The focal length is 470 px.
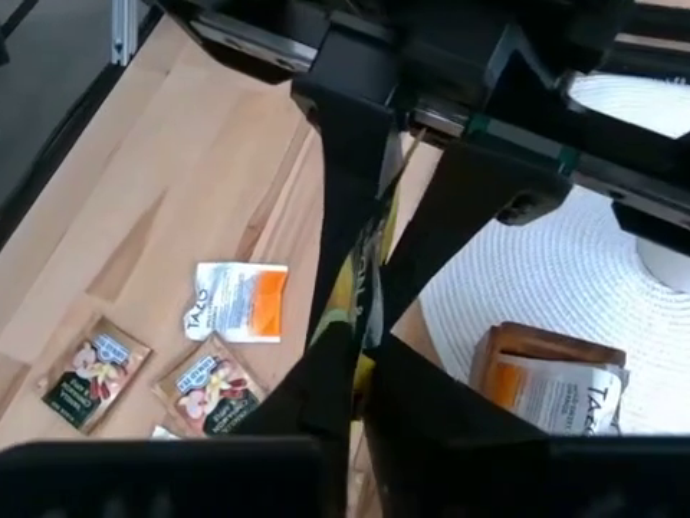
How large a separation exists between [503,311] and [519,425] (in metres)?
0.309

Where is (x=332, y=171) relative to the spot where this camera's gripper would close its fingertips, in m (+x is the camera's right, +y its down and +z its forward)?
(-0.007, -0.043, 0.018)

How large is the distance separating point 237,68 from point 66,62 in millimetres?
1965

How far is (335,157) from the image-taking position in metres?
0.125

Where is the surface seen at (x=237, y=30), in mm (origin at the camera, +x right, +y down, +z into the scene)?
(-33, -70, 140)

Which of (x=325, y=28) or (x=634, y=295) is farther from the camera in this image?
(x=634, y=295)

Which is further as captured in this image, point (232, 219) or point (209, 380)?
point (232, 219)

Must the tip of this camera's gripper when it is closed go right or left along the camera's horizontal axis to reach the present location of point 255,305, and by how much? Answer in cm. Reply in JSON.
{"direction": "left", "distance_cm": 7.5}

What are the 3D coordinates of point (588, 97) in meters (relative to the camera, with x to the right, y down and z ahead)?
(0.220, -0.146, 0.433)

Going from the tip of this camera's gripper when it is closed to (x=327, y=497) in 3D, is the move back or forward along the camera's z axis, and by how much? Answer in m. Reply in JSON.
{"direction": "back", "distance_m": 0.074}

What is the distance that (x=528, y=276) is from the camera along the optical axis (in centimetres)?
36.6

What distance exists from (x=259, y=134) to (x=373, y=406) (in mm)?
396

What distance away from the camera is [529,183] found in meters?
0.113

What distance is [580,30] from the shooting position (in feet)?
0.356

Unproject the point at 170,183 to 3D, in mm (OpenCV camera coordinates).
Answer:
(-163, -70, 425)

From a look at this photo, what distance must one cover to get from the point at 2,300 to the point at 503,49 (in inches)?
17.36

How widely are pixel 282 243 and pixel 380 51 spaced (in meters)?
0.282

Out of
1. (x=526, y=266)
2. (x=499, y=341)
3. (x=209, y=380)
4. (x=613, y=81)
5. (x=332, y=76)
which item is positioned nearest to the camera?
(x=332, y=76)

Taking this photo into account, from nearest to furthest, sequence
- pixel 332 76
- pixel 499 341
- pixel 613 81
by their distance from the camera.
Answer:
pixel 332 76, pixel 499 341, pixel 613 81

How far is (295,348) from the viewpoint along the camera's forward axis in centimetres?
35.3

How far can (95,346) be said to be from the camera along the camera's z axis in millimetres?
357

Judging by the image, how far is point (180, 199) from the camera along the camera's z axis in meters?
0.417

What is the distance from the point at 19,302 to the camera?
0.381m

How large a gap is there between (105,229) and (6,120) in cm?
164.1

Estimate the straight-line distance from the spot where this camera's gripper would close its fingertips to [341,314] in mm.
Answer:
7

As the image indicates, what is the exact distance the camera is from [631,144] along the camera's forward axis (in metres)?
0.119

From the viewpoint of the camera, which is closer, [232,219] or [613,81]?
[232,219]
